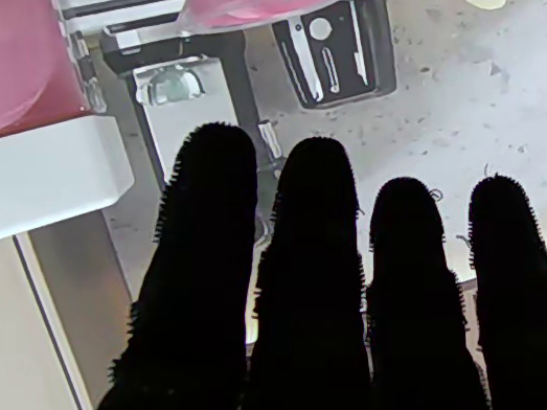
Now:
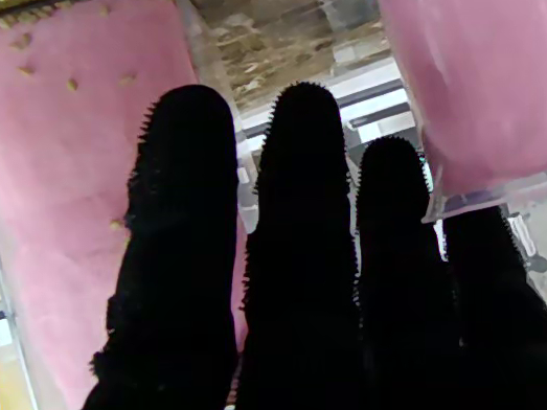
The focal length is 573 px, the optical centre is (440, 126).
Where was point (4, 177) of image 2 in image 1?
out of view
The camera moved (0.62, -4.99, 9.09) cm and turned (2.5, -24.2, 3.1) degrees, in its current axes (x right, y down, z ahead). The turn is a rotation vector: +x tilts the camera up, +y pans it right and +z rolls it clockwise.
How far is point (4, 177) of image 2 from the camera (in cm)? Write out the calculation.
Match in image 1: out of view, so can't triangulate
Depth by eye: about 13.0 cm
